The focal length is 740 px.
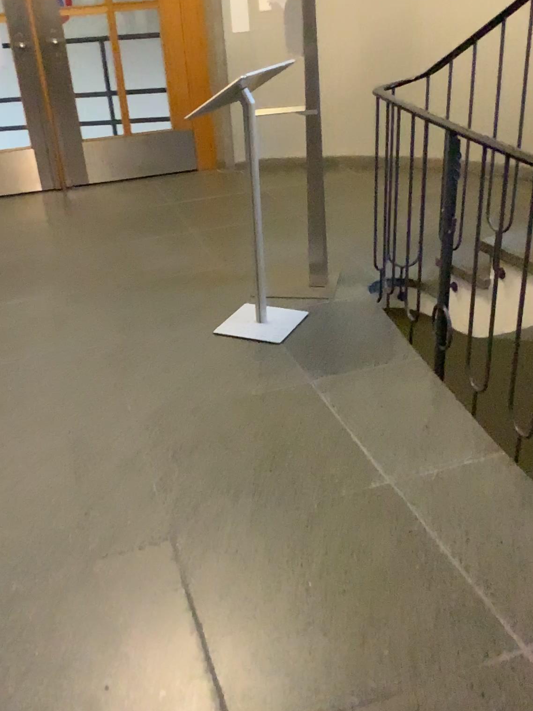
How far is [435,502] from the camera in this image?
7.18 feet

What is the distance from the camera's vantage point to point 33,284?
3921 millimetres

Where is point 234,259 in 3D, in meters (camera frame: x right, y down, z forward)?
(-0.18, -0.52, 4.08)

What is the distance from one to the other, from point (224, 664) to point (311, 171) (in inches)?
92.6

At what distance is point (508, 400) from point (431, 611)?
0.84m

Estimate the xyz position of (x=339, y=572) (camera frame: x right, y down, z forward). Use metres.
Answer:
(0.19, 0.57, 1.95)

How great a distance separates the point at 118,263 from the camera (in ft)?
13.5

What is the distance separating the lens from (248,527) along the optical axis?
214 cm

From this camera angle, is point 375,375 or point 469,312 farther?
point 469,312

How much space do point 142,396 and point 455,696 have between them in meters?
1.61

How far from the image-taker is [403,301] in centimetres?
347

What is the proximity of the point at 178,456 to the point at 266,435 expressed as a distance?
1.02 feet

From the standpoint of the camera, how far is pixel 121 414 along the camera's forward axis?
272cm

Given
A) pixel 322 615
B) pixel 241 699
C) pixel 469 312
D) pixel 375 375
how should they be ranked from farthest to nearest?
1. pixel 469 312
2. pixel 375 375
3. pixel 322 615
4. pixel 241 699

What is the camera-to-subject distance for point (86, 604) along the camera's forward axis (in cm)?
190

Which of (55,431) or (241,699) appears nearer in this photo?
(241,699)

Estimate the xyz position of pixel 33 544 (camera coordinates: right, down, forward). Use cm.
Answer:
(-66, 54, 211)

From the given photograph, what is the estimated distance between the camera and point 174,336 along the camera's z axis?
10.7ft

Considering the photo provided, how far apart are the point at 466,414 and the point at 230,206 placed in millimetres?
2776

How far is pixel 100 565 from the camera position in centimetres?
202

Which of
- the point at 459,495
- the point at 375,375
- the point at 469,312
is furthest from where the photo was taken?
the point at 469,312

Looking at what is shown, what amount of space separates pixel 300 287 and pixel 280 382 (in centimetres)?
88

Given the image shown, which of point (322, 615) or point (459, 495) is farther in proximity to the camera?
point (459, 495)
